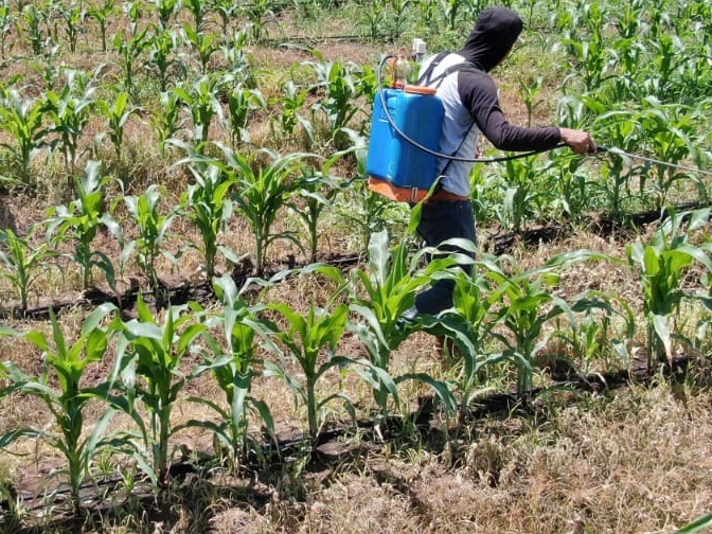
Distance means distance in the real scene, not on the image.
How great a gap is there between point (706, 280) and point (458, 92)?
140cm

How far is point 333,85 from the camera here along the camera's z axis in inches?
240

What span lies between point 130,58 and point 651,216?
4098 millimetres

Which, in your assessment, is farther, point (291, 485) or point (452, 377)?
point (452, 377)

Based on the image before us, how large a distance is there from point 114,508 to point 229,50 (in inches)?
187

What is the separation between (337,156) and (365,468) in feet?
6.50

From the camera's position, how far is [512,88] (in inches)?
300

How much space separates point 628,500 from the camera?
336 cm

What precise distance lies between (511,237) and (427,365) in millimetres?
1371

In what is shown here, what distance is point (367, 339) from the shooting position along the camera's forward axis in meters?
3.61

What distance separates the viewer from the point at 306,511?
11.1 feet

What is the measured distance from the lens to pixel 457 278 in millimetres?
3678

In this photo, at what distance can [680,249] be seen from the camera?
3.72 meters

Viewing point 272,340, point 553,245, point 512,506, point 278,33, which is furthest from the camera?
point 278,33

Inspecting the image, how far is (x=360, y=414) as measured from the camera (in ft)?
12.9

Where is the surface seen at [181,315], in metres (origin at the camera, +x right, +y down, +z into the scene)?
(-0.69, 0.19, 3.90)

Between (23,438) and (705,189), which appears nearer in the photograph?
(23,438)

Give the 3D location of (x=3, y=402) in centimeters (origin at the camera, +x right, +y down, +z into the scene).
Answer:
(-140, 53, 400)

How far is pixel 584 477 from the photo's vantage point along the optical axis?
3460 millimetres

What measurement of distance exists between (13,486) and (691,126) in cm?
400

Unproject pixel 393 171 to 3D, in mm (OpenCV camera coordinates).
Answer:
(163, -414, 4066)

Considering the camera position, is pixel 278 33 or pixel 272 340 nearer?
pixel 272 340

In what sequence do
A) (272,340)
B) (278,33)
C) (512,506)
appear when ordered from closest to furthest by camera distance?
(512,506), (272,340), (278,33)
